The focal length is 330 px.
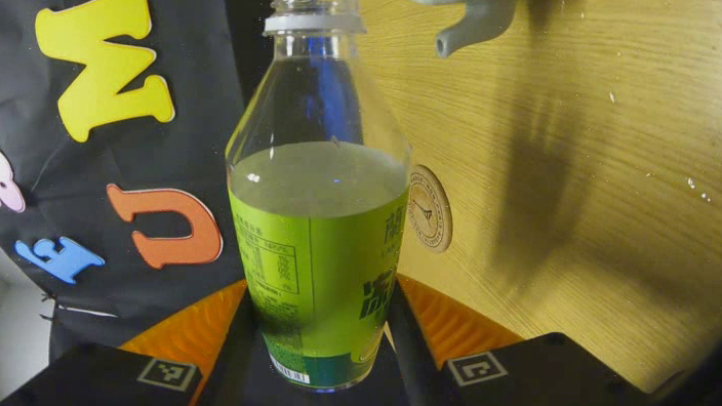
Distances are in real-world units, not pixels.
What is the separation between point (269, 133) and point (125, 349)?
9.4cm

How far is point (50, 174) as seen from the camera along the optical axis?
54.0 cm

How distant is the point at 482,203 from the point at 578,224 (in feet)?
0.308

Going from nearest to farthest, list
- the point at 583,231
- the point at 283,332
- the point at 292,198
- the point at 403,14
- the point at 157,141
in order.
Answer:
the point at 292,198
the point at 283,332
the point at 583,231
the point at 403,14
the point at 157,141

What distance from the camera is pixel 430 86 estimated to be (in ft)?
0.852

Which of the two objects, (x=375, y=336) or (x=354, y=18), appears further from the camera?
(x=375, y=336)

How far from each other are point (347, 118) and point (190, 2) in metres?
0.626

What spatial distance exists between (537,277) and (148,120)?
0.709 metres

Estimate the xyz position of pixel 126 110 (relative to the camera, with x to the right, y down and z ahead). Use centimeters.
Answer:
(-48.3, -20.0, 52.5)

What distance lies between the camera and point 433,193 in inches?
11.97

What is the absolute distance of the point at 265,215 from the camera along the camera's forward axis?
0.287 feet

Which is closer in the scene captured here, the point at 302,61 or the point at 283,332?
the point at 302,61

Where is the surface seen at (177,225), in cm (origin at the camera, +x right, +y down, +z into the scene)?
(-43.9, 7.7, 70.9)

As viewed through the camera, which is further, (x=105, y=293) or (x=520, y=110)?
(x=105, y=293)

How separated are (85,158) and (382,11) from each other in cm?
72.3

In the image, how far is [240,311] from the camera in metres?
0.118

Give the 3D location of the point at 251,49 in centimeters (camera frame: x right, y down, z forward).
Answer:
(-20.9, -33.4, 54.4)

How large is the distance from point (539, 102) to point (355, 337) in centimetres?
15.8

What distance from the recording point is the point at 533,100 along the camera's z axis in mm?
156

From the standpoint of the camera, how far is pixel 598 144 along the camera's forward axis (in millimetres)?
123

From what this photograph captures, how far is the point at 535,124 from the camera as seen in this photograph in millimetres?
162

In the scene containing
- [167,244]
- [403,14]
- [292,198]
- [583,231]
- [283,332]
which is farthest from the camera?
[167,244]

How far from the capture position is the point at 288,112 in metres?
0.086
